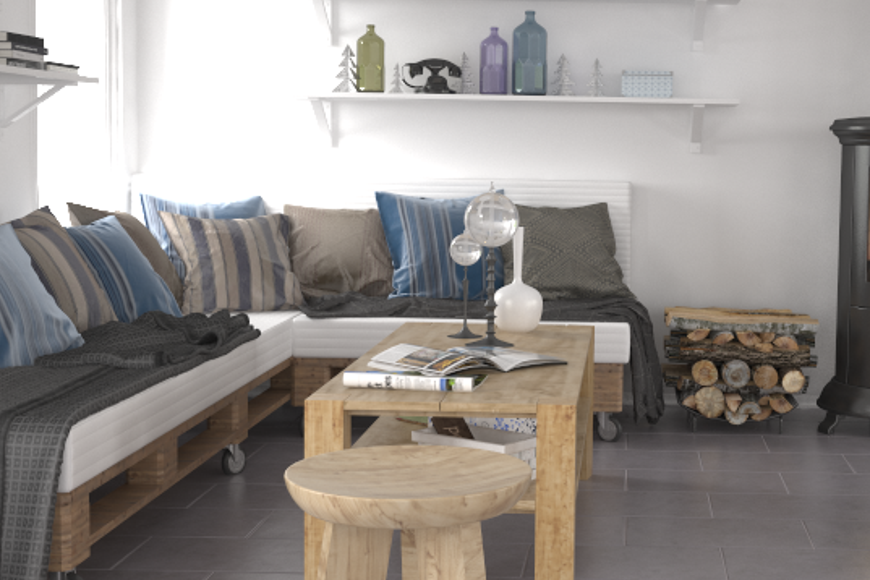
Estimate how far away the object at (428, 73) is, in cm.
571.0
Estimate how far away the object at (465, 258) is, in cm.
427.2
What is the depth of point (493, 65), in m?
5.631
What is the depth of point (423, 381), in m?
3.397
